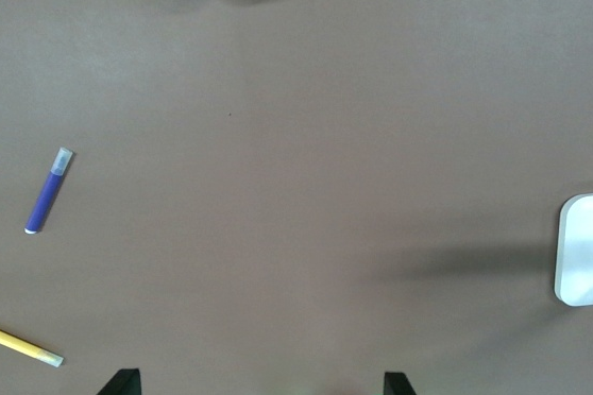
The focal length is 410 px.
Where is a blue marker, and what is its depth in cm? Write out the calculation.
Location: (51, 186)
Endpoints: (30, 234), (67, 149)
Size in the image = √((67 - 30)² + (234 - 149)²) = 93 px
Actual size ≈ 13.3 cm
Distance = focal length × actual size / size in the image = 410 × 13.3 / 93 = 58.6 cm
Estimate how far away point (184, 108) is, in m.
0.539
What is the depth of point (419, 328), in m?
0.630
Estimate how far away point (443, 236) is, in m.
0.591
